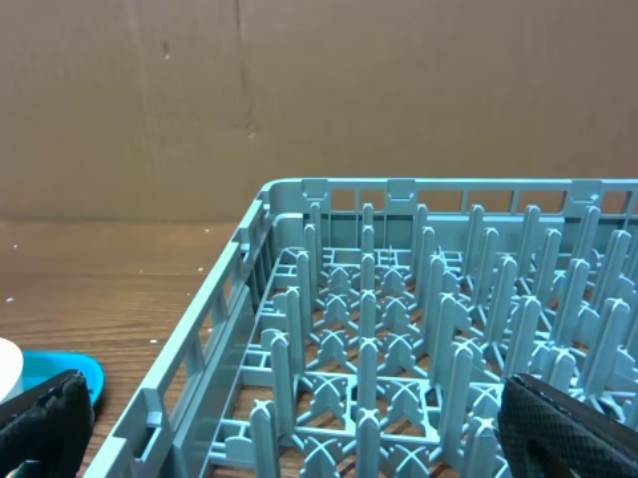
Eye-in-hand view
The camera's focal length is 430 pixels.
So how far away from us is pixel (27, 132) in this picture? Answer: Pixel (27, 132) sits about 0.613 m away.
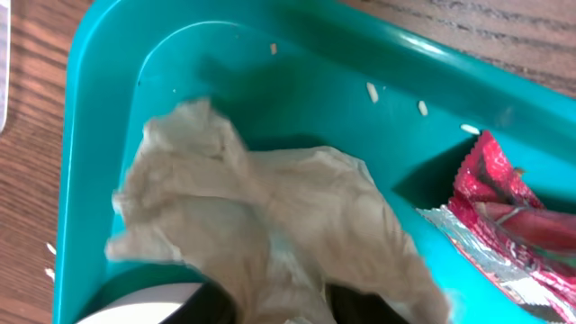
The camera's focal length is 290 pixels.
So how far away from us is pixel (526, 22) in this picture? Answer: Pixel (526, 22) sits about 0.088 m away.
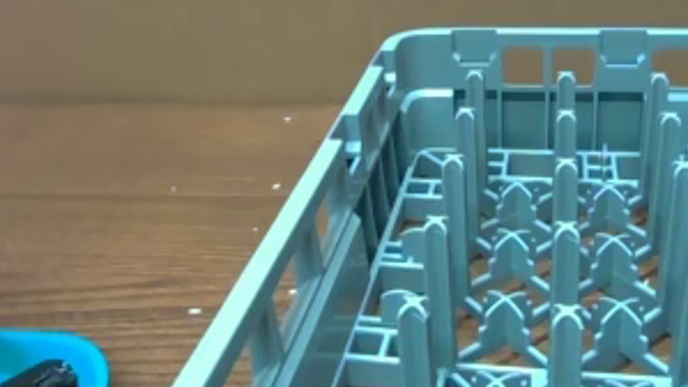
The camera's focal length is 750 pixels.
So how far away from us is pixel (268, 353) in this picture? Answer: Pixel (268, 353) sits about 0.278 m away.
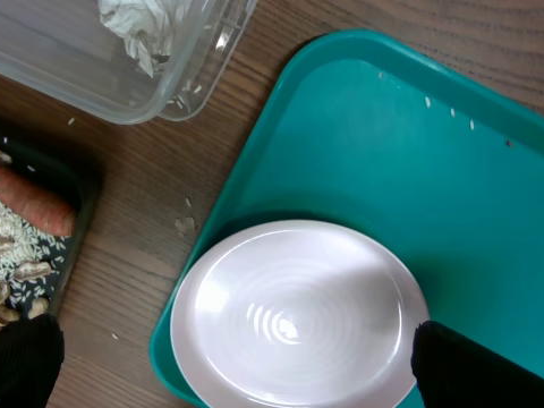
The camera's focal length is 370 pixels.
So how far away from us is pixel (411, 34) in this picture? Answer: Pixel (411, 34) sits about 0.238 m away.
